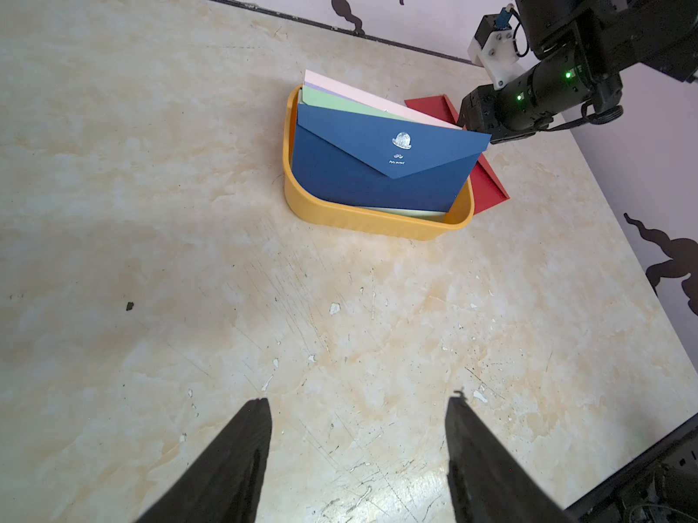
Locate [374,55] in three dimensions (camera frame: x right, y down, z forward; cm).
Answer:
(4.6, -34.4, 50.7)

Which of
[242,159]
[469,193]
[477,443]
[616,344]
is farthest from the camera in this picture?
[616,344]

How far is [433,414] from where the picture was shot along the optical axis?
1.088 feet

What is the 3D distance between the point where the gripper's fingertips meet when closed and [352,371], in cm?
22.7

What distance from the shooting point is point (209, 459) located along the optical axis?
7.0 cm

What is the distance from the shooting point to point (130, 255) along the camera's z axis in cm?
27.6

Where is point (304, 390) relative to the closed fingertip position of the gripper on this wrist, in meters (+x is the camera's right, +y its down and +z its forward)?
(-0.045, 0.071, 0.196)

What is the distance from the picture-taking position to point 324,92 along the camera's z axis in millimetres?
328

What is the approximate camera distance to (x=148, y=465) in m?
0.236

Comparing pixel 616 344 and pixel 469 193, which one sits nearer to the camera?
pixel 469 193

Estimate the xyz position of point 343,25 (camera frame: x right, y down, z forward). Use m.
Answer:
(-0.011, -0.409, 0.526)

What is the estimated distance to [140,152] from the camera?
308mm

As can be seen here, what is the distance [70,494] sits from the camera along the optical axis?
0.709 feet

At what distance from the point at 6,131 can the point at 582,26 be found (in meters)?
0.539

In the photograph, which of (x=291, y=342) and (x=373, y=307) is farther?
(x=373, y=307)

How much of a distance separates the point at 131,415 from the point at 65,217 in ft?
0.579

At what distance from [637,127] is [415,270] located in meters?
0.660

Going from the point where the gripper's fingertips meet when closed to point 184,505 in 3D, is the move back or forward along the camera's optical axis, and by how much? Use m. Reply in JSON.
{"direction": "back", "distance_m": 0.038}

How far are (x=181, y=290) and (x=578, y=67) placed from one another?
0.423 m

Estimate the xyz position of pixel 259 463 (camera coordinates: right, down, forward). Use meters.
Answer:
(-0.028, 0.058, 0.093)

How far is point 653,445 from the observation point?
44.1 centimetres

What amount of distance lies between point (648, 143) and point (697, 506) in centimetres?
61.6

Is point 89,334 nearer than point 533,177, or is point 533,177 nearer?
point 89,334

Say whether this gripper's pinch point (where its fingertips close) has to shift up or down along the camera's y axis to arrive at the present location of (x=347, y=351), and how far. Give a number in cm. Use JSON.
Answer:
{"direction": "down", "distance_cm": 4.3}

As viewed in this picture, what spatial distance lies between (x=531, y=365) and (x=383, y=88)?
17.99 inches

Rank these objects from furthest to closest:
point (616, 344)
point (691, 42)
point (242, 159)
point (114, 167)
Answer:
point (616, 344) → point (242, 159) → point (114, 167) → point (691, 42)

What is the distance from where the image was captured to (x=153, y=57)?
13.74 inches
